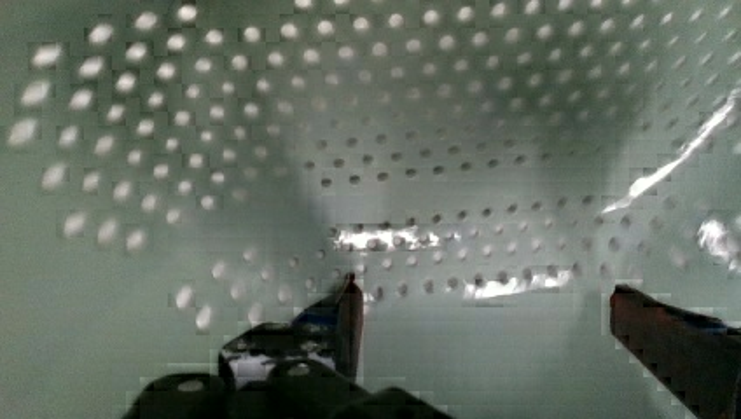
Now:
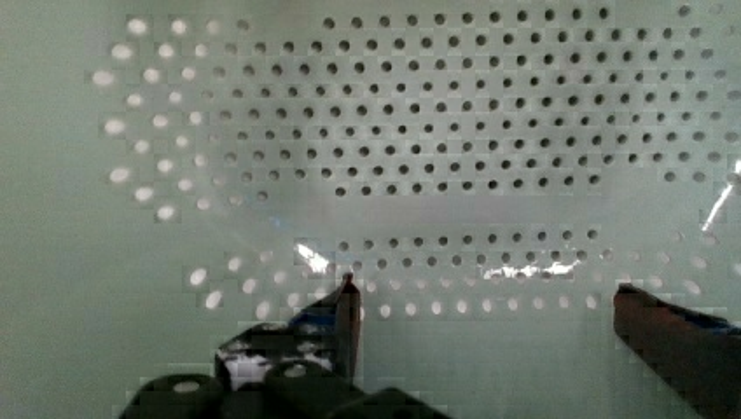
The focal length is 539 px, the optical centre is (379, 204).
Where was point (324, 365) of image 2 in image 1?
on the gripper
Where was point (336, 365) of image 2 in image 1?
on the gripper
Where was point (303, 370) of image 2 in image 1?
on the gripper
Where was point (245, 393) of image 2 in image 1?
on the gripper
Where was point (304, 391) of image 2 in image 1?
on the gripper
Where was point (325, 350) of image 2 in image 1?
on the gripper
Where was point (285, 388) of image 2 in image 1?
on the gripper
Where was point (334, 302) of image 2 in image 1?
on the gripper
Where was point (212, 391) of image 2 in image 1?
on the gripper
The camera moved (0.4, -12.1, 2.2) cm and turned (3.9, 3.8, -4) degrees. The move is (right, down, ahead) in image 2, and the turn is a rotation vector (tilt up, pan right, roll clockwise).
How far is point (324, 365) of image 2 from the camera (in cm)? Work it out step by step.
In image 1: it moves with the camera, so can't triangulate
Depth by eye ≈ 10.8 cm
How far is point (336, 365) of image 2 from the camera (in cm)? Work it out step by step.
In image 1: it moves with the camera, so can't triangulate
Depth by eye ≈ 11.2 cm
